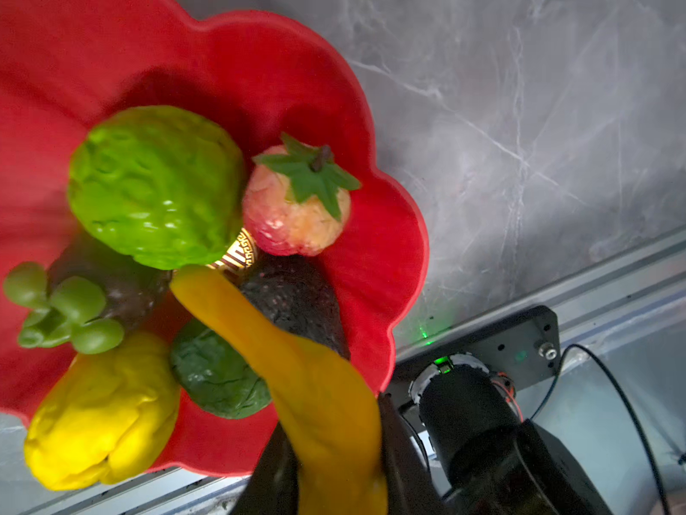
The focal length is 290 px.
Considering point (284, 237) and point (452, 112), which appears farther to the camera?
point (452, 112)

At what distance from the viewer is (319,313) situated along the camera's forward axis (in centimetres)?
16.2

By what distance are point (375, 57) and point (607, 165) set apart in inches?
7.06

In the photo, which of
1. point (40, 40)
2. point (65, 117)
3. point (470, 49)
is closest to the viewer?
point (40, 40)

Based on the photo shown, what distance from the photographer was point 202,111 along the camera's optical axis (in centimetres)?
14.2

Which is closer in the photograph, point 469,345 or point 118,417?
point 118,417

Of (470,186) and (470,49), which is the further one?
(470,186)

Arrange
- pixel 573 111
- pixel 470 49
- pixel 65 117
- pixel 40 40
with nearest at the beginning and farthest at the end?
pixel 40 40 → pixel 65 117 → pixel 470 49 → pixel 573 111

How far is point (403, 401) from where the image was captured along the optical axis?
246 millimetres

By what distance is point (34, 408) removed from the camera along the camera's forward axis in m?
0.155

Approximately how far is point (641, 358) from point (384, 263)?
291 mm

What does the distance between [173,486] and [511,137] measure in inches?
15.05

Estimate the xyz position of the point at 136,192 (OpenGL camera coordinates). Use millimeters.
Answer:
(-79, 23, -107)

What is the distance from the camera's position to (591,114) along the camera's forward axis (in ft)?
0.626

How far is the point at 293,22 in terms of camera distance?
0.107m

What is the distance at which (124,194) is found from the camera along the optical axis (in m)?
0.107

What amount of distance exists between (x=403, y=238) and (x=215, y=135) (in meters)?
0.103

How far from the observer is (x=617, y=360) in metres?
0.277

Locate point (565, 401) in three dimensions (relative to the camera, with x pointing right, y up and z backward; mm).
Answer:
(213, -129, -287)

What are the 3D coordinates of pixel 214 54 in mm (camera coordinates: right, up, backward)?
(-54, 79, -116)

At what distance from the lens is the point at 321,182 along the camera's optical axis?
4.79 inches

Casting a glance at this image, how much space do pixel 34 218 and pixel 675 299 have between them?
46.9 centimetres

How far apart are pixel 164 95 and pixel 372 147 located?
0.336ft
